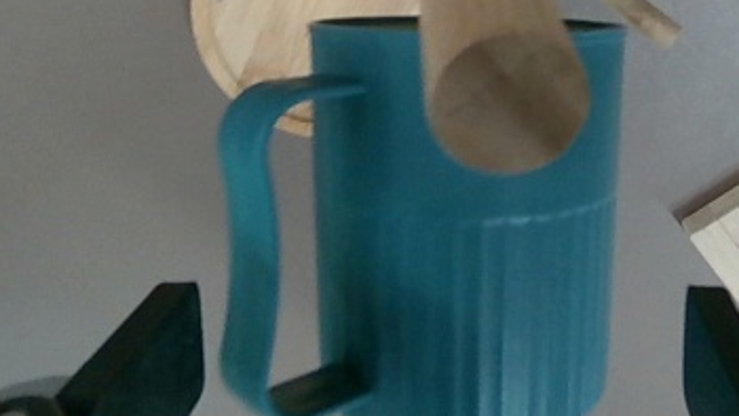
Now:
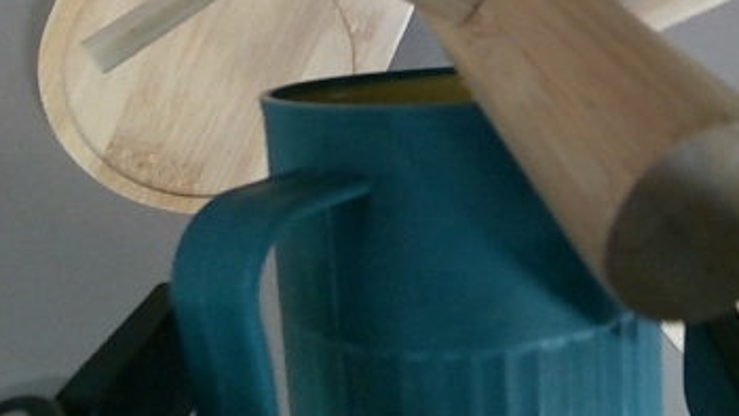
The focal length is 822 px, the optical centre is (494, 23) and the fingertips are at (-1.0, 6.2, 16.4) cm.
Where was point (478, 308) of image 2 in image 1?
[436, 185]
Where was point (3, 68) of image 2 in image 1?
[166, 2]
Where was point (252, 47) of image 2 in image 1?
out of view
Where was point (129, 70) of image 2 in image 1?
[256, 8]
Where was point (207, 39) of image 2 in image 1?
out of view
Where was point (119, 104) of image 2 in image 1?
[252, 38]
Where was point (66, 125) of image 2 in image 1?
[210, 52]
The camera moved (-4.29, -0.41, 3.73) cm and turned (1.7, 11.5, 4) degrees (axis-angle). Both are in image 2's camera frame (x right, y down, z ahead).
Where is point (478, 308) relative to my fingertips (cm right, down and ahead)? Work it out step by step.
Same point in image 1: (436, 185)
Lens distortion: small
With the camera's turn undone = (436, 185) rotated by (-1.7, -11.5, -4) degrees = (278, 226)
Shift in x = 278 − 478 = -200 px
Pixels from centre = 278 − 494 = -216 px
Depth = (focal length × move right − pixels from centre × move ahead) ÷ shift = (822 × (-4.29) − (-216) × 3.73) ÷ (-200) = (-3526.38 − (-805.68)) ÷ (-200) = -2720.7 ÷ (-200) = 13.6 cm
Right of the camera = (x − centre x) × depth ÷ focal length = (478 − 494) × 13.6 ÷ 822 = -0.3 cm
Down from the camera = (y − centre y) × depth ÷ focal length = (308 − 23) × 13.6 ÷ 822 = 4.7 cm
Offset = (right, down, depth) − fingertips = (-0.3, 4.7, 13.6) − (-1.0, 6.2, 16.4) = (0.7, -1.5, -2.8) cm
Between the fingers? maybe
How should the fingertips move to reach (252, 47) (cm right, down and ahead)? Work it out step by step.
Same point in image 1: out of view, so can't triangulate
Depth by eye ≈ 35.1 cm
Right of the camera = (x − centre x) × depth ÷ focal length = (252 − 494) × 35.1 ÷ 822 = -10.3 cm
Down from the camera = (y − centre y) × depth ÷ focal length = (47 − 23) × 35.1 ÷ 822 = 1.0 cm
Offset = (right, down, depth) − fingertips = (-10.3, 1.0, 35.1) − (-1.0, 6.2, 16.4) = (-9.3, -5.2, 18.7) cm
Between the fingers? no
